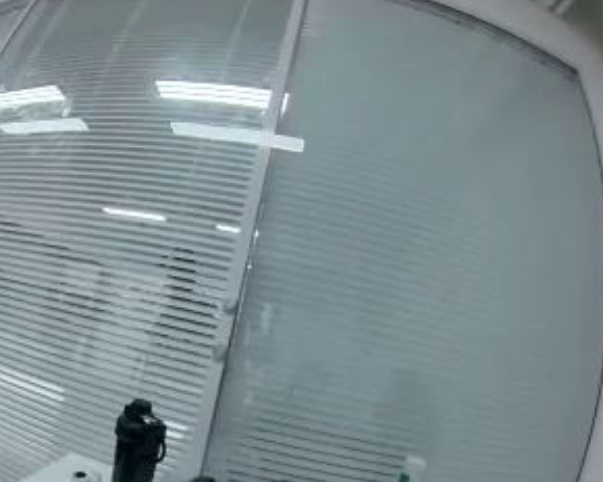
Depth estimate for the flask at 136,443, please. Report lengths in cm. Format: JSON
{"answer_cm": 37.4}
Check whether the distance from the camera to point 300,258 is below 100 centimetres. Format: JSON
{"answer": true}
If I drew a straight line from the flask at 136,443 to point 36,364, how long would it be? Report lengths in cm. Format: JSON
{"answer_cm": 46.0}
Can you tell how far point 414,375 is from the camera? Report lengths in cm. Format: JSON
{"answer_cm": 67.7}
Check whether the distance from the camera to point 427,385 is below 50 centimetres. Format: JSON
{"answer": false}
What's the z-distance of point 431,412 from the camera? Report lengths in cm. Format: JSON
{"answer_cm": 65.4}
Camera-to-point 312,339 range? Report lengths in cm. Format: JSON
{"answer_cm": 67.5}
